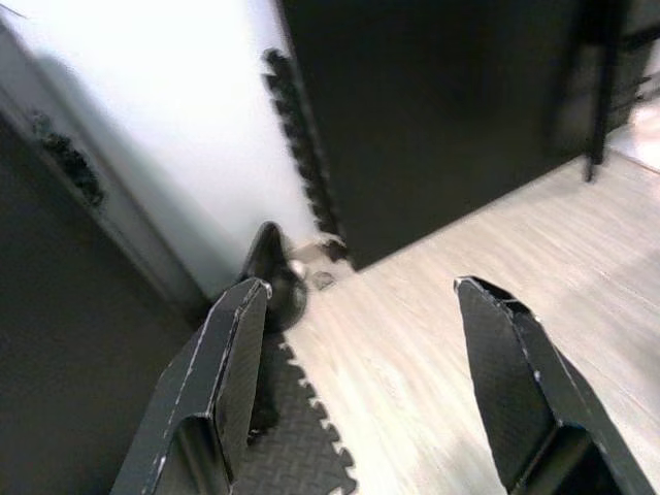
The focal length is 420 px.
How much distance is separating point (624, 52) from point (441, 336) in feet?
2.463

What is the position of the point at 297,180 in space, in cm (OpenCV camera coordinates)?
(-9.2, -15.2, 98.4)

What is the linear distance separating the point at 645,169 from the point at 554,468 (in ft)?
4.604

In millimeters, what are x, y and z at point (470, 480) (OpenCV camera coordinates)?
(238, 417, 756)

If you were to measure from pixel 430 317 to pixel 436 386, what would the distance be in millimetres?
166

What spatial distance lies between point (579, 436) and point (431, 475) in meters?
0.819

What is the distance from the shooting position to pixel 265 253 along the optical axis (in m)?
0.970

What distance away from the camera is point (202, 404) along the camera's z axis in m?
0.067

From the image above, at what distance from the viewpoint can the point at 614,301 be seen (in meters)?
0.930

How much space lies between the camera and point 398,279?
1.071 metres

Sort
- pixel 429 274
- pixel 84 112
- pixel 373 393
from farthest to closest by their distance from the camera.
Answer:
pixel 429 274
pixel 373 393
pixel 84 112

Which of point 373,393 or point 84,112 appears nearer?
point 84,112

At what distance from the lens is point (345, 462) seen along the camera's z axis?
803mm

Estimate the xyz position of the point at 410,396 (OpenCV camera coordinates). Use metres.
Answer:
(0.152, 0.309, 0.875)

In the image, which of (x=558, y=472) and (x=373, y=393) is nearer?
(x=558, y=472)

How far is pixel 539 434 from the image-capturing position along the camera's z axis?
0.069 meters

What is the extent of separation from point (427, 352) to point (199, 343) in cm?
90.7

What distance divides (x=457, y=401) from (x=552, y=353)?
85.4 cm

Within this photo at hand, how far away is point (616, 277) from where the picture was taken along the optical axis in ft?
3.171

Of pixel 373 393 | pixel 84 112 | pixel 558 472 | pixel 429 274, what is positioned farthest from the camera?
pixel 429 274

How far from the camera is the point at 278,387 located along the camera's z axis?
0.921 meters

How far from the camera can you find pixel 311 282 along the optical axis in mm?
1111

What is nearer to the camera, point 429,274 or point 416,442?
point 416,442
